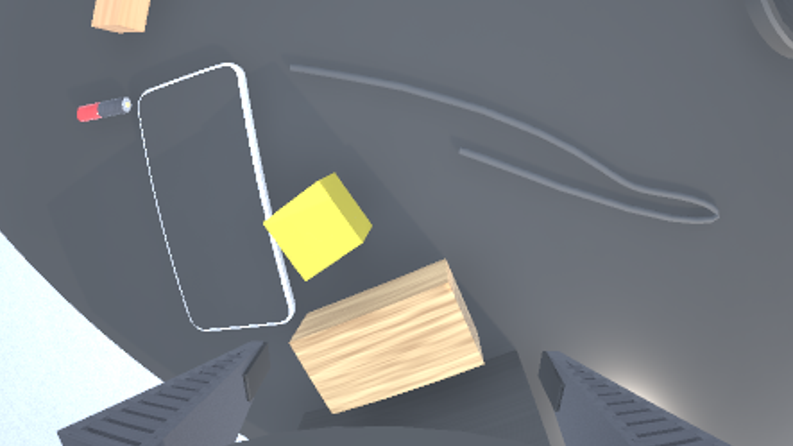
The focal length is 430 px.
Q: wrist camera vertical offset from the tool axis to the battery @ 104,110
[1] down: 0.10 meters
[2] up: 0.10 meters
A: 2
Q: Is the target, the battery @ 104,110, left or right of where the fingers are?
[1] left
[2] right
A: 1
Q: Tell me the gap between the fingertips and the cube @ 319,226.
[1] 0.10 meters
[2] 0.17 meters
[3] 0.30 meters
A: 1
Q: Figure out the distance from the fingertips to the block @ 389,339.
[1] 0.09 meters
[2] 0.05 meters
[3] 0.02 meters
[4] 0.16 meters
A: 1
